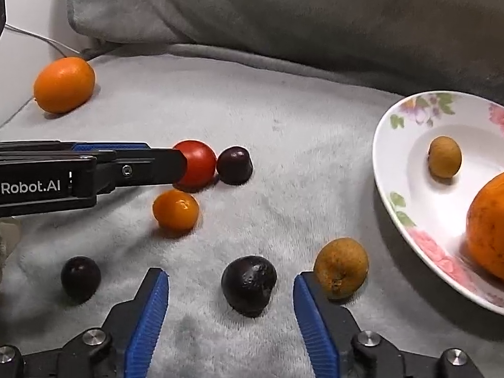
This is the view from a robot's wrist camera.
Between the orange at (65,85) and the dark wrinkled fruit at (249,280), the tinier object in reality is the dark wrinkled fruit.
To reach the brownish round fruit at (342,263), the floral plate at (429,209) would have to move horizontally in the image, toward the left.
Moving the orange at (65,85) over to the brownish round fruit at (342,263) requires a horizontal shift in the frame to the right.
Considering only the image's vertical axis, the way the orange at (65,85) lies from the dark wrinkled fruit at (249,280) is up.
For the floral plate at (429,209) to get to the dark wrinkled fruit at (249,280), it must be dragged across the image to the left.
